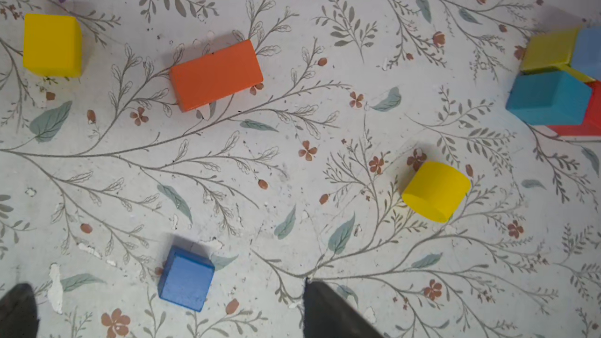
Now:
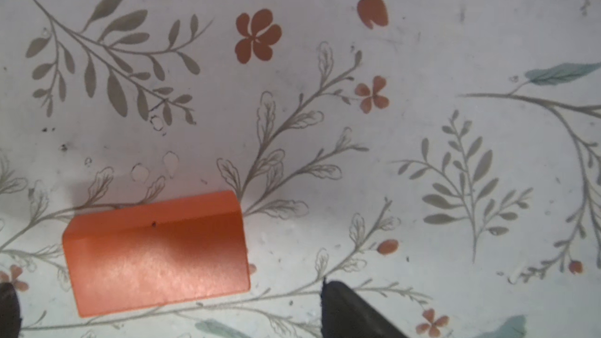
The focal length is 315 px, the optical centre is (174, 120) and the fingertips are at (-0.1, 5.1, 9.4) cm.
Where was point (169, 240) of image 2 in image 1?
[221, 68]
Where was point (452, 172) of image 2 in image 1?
[339, 19]
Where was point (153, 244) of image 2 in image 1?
[214, 70]
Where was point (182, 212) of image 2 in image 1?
[224, 51]
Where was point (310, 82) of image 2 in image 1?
out of view
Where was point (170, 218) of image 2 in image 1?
[219, 52]
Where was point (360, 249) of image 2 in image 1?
[310, 65]
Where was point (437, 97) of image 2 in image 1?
out of view
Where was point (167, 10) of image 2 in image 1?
out of view
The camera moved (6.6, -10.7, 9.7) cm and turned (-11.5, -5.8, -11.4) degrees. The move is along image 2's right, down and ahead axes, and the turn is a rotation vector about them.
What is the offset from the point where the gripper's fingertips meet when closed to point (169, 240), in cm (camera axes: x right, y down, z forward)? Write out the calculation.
Same point in image 1: (221, 68)
Lens distortion: small
Without the rotation = (221, 68) rotated by (11.5, 5.8, 11.4) degrees = (274, 13)
Shift in y = 13 − 240 = -227 px
Pixels from centre = 13 − 120 = -107 px
Depth = (focal length × move down − pixels from centre × move ahead) ÷ shift = (315 × (-10.7) − (-107) × 9.7) ÷ (-227) = (-3370.5 − (-1037.9)) ÷ (-227) = -2332.6 ÷ (-227) = 10.3 cm
Right of the camera ≈ -0.2 cm
Down from the camera ≈ 3.7 cm
Offset = (right, down, depth) − fingertips = (-0.2, 3.7, 10.3) − (-0.1, 5.1, 9.4) = (-0.1, -1.4, 0.9) cm
Between the fingers? maybe
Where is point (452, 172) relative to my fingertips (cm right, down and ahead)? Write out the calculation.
Same point in image 1: (339, 19)
Lens distortion: small, but non-square pixels can throw off triangulation
Depth ≈ 11.5 cm
Right of the camera ≈ 10.3 cm
Down from the camera ≈ 1.8 cm
Offset = (right, down, depth) − fingertips = (10.3, 1.8, 11.5) − (-0.1, 5.1, 9.4) = (10.4, -3.3, 2.1) cm
Between the fingers? no
